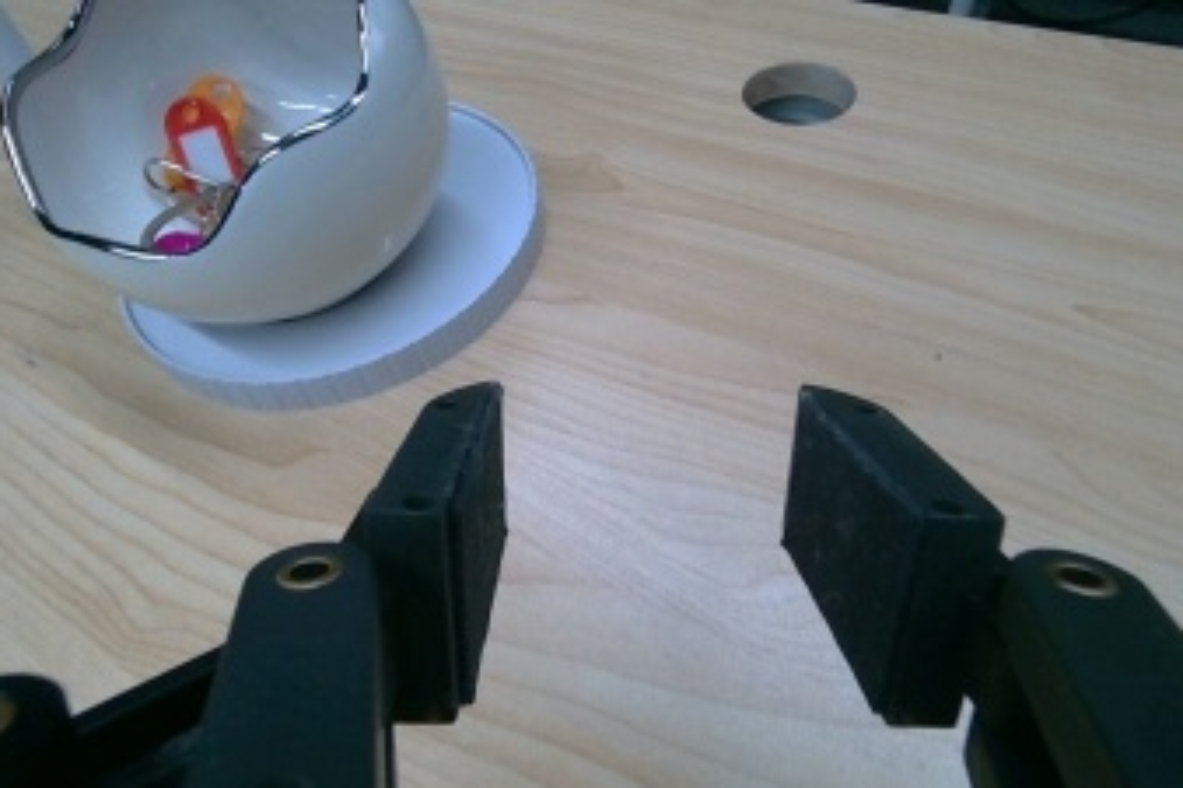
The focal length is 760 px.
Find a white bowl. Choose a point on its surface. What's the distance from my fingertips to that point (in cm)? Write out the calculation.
Where the fingertips would meet: at (646, 464), depth ≈ 11.2 cm
White bowl: at (327, 61), depth ≈ 27.8 cm
Ahead = object depth - fingertip depth = 27.8 - 11.2 = 16.6 cm
Right of the fingertips ≈ -10.4 cm
Down from the fingertips ≈ -13.8 cm
Distance = √(ahead² + right² + down²) = √(16.6² + (-10.4)² + (-13.8)²) = 24.0 cm
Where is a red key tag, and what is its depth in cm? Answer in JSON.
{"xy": [197, 134], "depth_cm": 28.3}
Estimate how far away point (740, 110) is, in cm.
33.9
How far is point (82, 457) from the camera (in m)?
0.264
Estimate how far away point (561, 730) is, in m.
0.195
